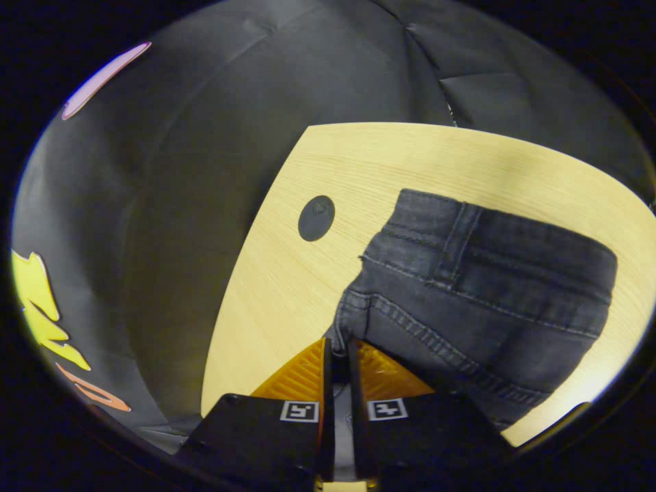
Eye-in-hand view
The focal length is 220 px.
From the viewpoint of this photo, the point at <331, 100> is 29 cm away.
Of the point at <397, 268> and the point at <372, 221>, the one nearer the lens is the point at <397, 268>.
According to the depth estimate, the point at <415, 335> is 12 cm from the camera.
